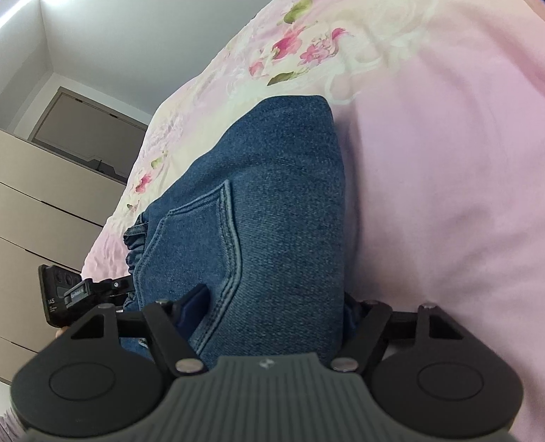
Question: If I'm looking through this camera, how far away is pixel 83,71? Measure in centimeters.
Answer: Depth: 196.6 cm.

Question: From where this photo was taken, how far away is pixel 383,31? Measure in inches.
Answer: Pixel 383,31 sits about 5.8 in away.

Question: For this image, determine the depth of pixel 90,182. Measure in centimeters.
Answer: It's roughly 192.3 cm from the lens.

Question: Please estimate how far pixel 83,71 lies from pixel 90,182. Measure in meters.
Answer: Close to 1.380 m.

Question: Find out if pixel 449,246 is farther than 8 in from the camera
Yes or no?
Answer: No.

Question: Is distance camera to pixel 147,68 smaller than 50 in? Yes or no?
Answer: No.

